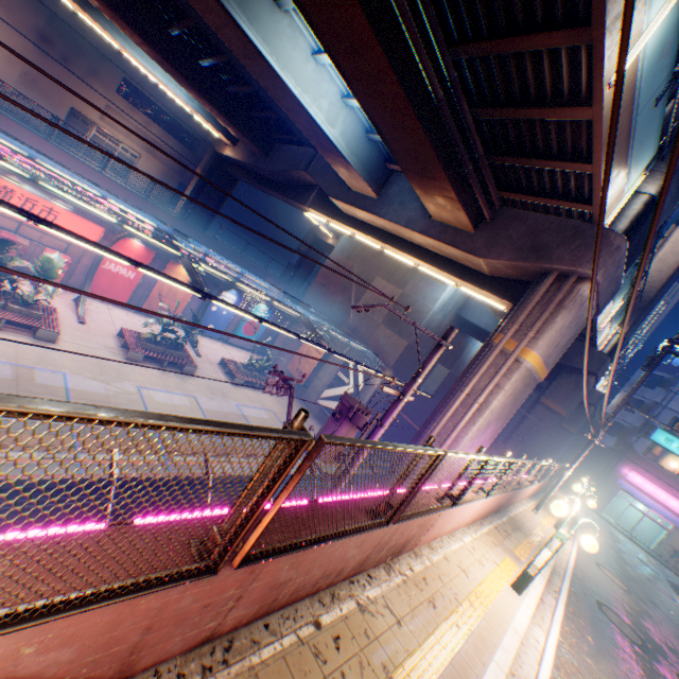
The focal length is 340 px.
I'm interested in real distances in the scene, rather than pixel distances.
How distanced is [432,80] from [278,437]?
9.14 metres

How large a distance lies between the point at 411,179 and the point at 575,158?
4.87 meters

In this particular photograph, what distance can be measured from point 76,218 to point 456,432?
22390mm

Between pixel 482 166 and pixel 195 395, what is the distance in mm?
17211

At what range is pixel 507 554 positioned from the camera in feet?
29.3

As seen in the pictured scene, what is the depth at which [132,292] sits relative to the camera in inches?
896

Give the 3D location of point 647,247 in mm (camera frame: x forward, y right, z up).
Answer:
(2639, 2395, 713)

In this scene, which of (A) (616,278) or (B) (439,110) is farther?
(A) (616,278)

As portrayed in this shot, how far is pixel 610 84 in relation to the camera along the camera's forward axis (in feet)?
21.5

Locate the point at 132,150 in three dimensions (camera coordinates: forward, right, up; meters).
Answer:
(35.59, -21.75, 19.85)

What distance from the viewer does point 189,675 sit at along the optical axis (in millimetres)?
2660

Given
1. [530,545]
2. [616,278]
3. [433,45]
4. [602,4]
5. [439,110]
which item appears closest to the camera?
[602,4]

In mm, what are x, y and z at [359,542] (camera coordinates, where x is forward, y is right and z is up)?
(4090, 236, -2448)

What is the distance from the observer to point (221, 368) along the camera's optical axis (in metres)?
24.2

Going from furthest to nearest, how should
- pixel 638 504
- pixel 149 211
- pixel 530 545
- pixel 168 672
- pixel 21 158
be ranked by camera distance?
pixel 638 504 → pixel 149 211 → pixel 21 158 → pixel 530 545 → pixel 168 672

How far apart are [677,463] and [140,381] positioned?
145 feet

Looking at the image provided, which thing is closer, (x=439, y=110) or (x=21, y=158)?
(x=439, y=110)

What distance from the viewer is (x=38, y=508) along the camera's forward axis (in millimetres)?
9961

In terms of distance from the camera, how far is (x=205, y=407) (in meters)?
18.3

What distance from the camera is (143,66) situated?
21297mm

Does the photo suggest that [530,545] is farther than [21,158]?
No

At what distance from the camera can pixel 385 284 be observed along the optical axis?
27.2 m

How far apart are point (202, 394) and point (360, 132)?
1552 centimetres
